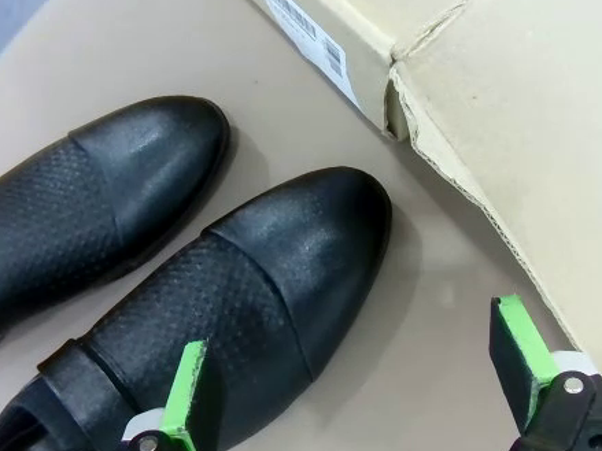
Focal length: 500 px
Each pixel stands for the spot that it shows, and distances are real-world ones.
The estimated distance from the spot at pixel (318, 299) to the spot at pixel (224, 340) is 4 cm.
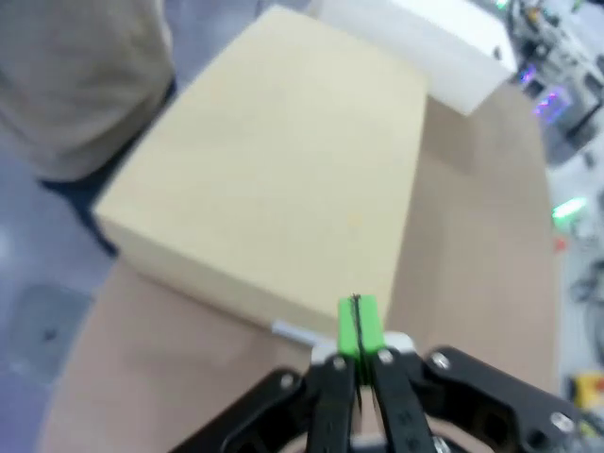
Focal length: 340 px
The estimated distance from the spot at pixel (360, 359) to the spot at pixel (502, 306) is 39 cm.
